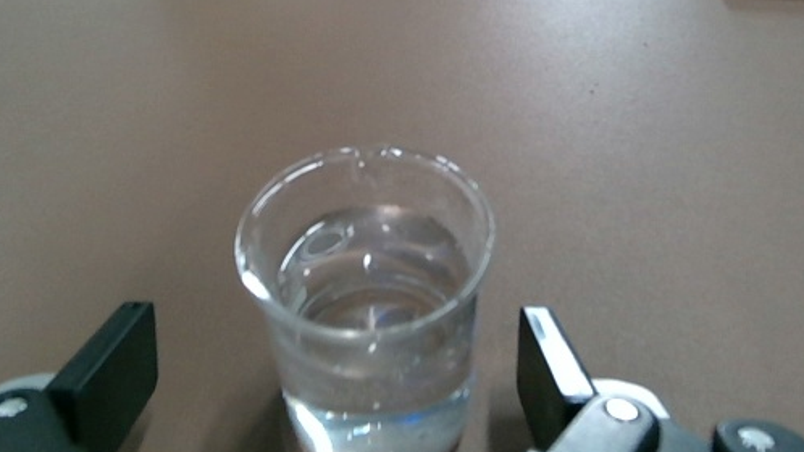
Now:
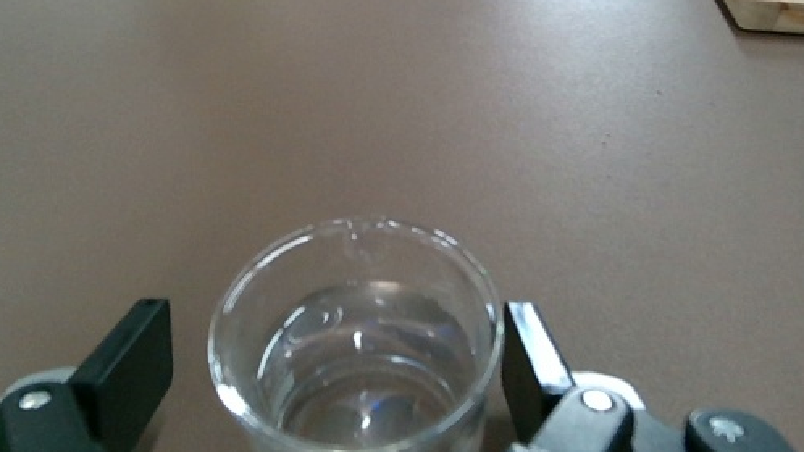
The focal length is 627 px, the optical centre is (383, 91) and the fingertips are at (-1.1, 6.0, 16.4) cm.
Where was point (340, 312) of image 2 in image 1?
[350, 232]
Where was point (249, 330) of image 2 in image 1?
[271, 239]
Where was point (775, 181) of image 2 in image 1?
[754, 126]
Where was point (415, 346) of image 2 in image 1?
[415, 265]
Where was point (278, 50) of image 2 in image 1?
[277, 8]
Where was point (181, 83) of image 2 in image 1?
[182, 39]
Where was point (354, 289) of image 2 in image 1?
[361, 213]
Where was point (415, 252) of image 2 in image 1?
[417, 177]
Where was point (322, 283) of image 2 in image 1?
[332, 206]
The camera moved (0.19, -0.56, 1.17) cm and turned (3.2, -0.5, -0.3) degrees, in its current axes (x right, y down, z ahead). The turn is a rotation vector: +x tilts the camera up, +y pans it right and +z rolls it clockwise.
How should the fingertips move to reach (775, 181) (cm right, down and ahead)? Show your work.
In image 1: (754, 126)
Lens distortion: small, but the point shifts too little to triangulate reliably
Depth by eye ~ 21.8 cm
Right of the camera ~ 13.8 cm
Down from the camera ~ 3.2 cm
Offset = (right, down, depth) - fingertips = (13.8, 3.2, 21.8) - (-1.1, 6.0, 16.4) = (14.9, -2.8, 5.4) cm
Is that point where the fingertips would close? no
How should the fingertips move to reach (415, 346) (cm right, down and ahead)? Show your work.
In image 1: (415, 265)
Lens distortion: small
Without the rotation = (415, 265) rotated by (-3.2, 0.5, 0.3) degrees = (420, 304)
Parallax in y = 304 - 346 = -42 px
Pixels from centre = 304 - 91 = 213 px
Depth = (focal length * move down - pixels from centre * move ahead) / parallax = (627 * (-0.56) - 213 * 1.17) / (-42) = (-351.12 - 249.21) / (-42) = -600.33 / (-42) = 14.3 cm
Right of the camera = (x - centre x) * depth / focal length = (415 - 383) * 14.3 / 627 = 0.7 cm
Down from the camera = (y - centre y) * depth / focal length = (346 - 91) * 14.3 / 627 = 5.8 cm
Offset = (right, down, depth) - fingertips = (0.7, 5.8, 14.3) - (-1.1, 6.0, 16.4) = (1.8, -0.2, -2.1) cm
Is that point where the fingertips would close? yes
